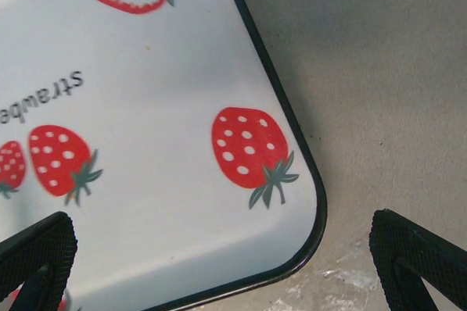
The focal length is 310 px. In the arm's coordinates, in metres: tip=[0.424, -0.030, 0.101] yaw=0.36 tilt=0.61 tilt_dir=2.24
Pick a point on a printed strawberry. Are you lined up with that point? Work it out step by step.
Printed strawberry: at (250, 146)
Going straight down, the gripper lands at: (253, 191)
Error right in the image ≈ -0.001 m
Error up in the image ≈ 0.027 m
Image right, in the arm's axes = (cos(yaw), sin(yaw)) = (cos(0.36), sin(0.36)) = (0.936, 0.352)
Image up, in the arm's axes = (-sin(yaw), cos(yaw)) = (-0.352, 0.936)
Move = error right · image right + error up · image up = -0.001 · (0.936, 0.352) + 0.027 · (-0.352, 0.936) = (-0.010, 0.025) m
Goal = tip + move = (0.424, -0.030) + (-0.010, 0.025) = (0.414, -0.005) m
Length of the move = √((-0.010)² + 0.025²) = 0.027 m
Lined up (within 0.02 m)? 0.027 ≥ 0.02, so no
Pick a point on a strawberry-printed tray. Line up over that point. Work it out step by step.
Strawberry-printed tray: at (128, 109)
Going straight down, the gripper lands at: (253, 191)
Error right in the image ≈ -0.082 m
Error up in the image ≈ 0.052 m
Image right, in the arm's axes = (cos(yaw), sin(yaw)) = (cos(0.36), sin(0.36)) = (0.936, 0.352)
Image up, in the arm's axes = (-sin(yaw), cos(yaw)) = (-0.352, 0.936)
Move = error right · image right + error up · image up = -0.082 · (0.936, 0.352) + 0.052 · (-0.352, 0.936) = (-0.095, 0.020) m
Goal = tip + move = (0.424, -0.030) + (-0.095, 0.020) = (0.329, -0.010) m
Length of the move = √((-0.095)² + 0.020²) = 0.097 m
Lined up already (within 0.02 m)? 0.097 ≥ 0.02, so no
